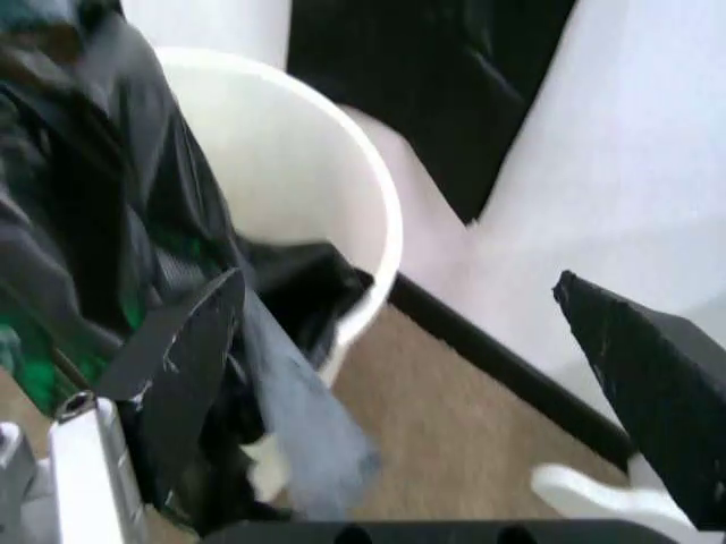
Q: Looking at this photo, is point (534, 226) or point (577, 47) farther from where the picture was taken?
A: Point (534, 226).
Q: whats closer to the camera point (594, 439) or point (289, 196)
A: Point (289, 196).
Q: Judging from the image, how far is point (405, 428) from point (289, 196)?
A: 0.284 m.
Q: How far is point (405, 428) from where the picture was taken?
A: 0.505 m.
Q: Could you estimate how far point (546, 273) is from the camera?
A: 0.475 m.
